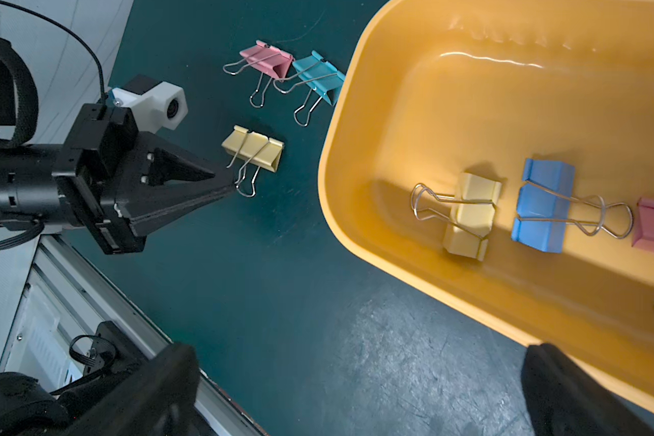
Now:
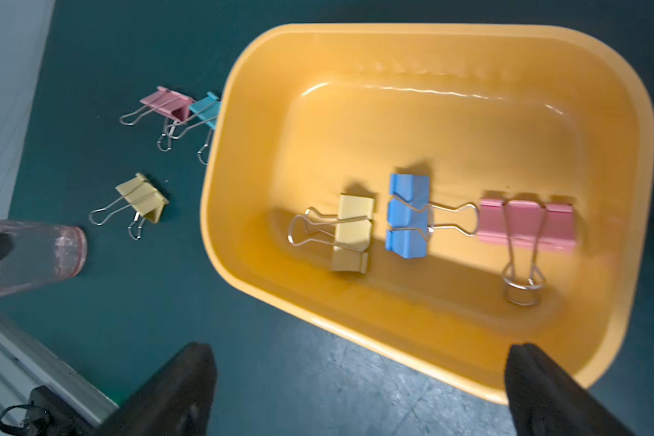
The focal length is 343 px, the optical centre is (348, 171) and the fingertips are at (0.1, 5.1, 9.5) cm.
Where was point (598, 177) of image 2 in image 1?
out of view
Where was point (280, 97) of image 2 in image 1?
[405, 62]
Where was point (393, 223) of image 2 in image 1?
[523, 212]
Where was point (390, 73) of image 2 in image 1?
[540, 47]
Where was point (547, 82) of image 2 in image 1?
out of view
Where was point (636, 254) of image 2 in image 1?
out of view
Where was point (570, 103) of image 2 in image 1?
out of view
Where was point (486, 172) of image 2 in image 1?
[648, 170]
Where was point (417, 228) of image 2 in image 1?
[557, 221]
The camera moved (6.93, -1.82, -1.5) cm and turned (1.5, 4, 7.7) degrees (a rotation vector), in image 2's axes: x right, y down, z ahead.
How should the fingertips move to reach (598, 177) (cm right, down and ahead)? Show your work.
Same point in image 1: out of view, so can't triangulate
Depth ≈ 20.0 cm
Right of the camera = (x - centre x) * depth / focal length = (598 - 348) * 20.0 / 343 = 14.6 cm
Down from the camera = (y - centre y) * depth / focal length = (177 - 171) * 20.0 / 343 = 0.3 cm
From the fingertips = (right, down, depth) - fingertips = (14.6, 0.3, 20.0) - (0.1, 5.1, 9.5) = (14.5, -4.8, 10.5) cm
Between the fingers? no
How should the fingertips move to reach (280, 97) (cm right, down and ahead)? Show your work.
Same point in image 1: (405, 62)
Lens distortion: small
With the camera's turn undone = (405, 62) rotated by (-1.5, -4, -7.7) degrees = (366, 68)
Disparity in x = 366 - 280 = 86 px
Pixels from centre = 366 - 348 = 18 px
Depth = (focal length * move right - pixels from centre * move ahead) / disparity = (343 * 6.93 - 18 * (-1.5)) / 86 = (2376.99 - (-27)) / 86 = 2403.99 / 86 = 28.0 cm
Right of the camera ≈ -5.6 cm
Down from the camera ≈ -5.6 cm
From the fingertips = (right, down, depth) - fingertips = (-5.6, -5.6, 28.0) - (0.1, 5.1, 9.5) = (-5.7, -10.7, 18.5) cm
Between the fingers? no
